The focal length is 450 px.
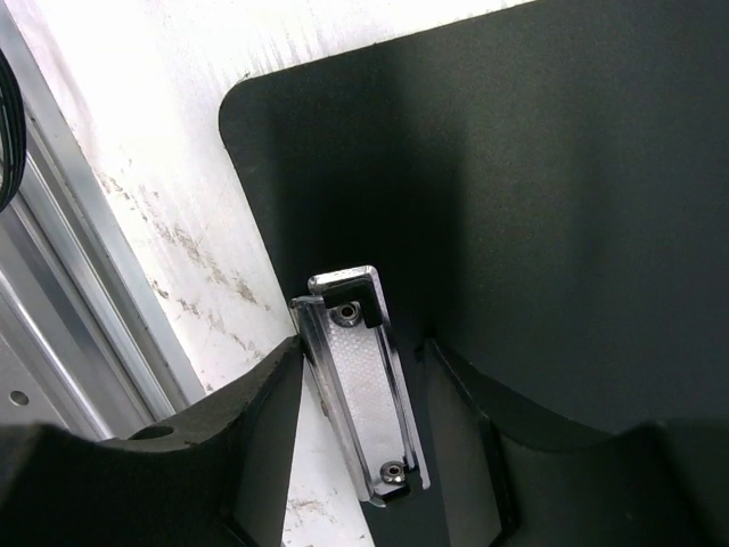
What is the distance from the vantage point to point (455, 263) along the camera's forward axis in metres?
0.14

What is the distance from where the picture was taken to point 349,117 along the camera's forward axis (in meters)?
0.12

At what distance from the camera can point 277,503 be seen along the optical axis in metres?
0.10

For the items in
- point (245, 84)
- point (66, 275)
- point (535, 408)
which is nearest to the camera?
point (535, 408)

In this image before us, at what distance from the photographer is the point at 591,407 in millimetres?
156

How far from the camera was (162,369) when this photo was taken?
160 millimetres

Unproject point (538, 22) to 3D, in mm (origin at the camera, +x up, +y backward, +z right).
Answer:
(61, -106, 40)

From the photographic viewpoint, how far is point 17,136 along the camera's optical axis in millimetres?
119

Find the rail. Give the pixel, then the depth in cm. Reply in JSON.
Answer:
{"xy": [70, 296], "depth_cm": 14.3}

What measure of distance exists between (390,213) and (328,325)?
0.04 metres

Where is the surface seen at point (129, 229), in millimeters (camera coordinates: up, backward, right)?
(14, -135, -73)

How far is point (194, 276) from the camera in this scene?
14.2 cm

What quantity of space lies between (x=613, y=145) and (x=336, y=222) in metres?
0.08

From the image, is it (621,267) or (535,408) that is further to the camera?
(621,267)

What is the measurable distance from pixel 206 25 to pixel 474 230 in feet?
0.29

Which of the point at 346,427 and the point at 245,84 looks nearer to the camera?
the point at 245,84

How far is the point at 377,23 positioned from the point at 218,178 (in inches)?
2.34

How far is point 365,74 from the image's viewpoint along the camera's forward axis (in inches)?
4.43
